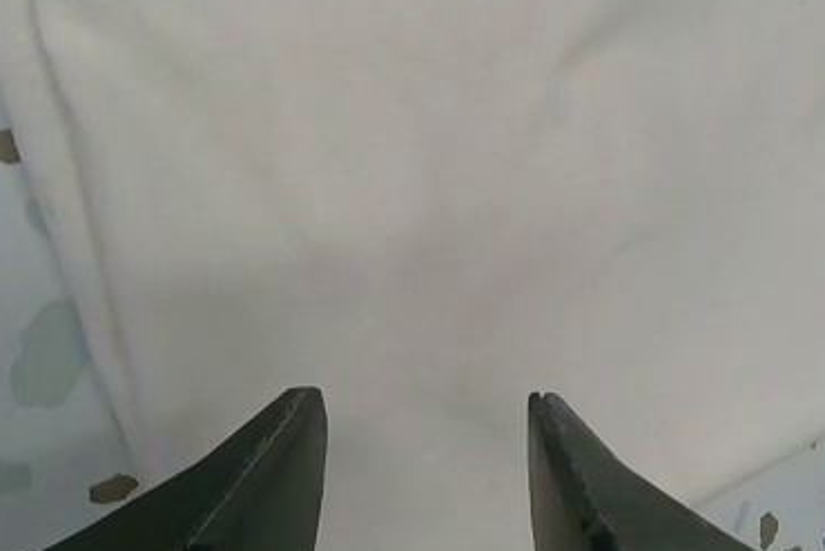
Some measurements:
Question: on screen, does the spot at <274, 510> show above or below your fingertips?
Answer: Below.

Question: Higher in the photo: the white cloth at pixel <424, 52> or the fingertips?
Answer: The white cloth at pixel <424, 52>.

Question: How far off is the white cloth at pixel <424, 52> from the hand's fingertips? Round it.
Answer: 11 centimeters.

